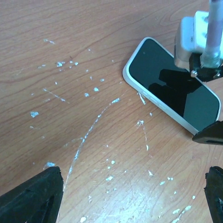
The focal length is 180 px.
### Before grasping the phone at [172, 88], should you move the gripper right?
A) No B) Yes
B

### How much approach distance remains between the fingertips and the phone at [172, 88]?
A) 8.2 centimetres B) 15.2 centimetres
B

